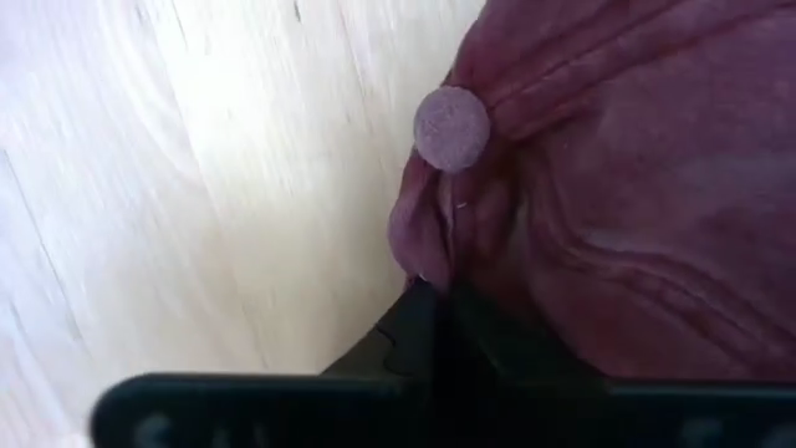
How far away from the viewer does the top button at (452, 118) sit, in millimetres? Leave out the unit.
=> 87
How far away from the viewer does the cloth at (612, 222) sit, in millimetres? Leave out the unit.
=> 92
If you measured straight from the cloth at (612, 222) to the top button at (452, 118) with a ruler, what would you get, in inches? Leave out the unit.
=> 1.7
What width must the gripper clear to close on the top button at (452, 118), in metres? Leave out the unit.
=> 0.016
